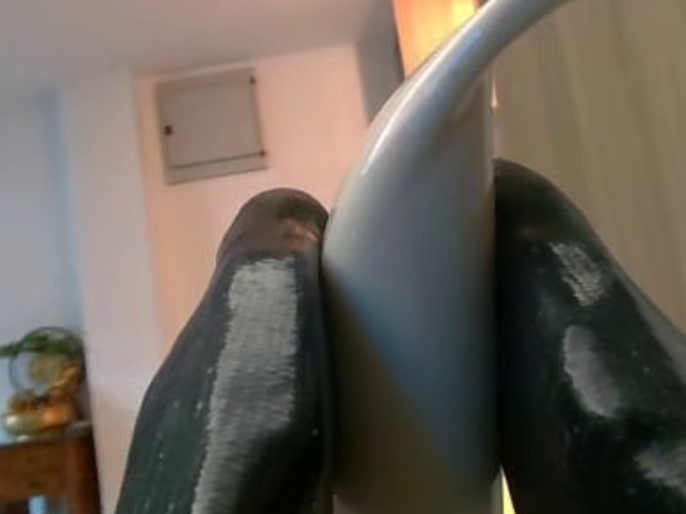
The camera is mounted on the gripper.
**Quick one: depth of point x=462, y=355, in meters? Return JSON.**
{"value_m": 0.074}

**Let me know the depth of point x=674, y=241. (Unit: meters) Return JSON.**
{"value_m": 0.860}

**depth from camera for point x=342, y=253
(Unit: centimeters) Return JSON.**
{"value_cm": 7.3}

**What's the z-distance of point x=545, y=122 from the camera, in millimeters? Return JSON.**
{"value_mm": 853}

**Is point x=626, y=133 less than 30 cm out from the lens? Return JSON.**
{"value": false}

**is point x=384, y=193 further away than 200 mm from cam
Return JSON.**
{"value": false}

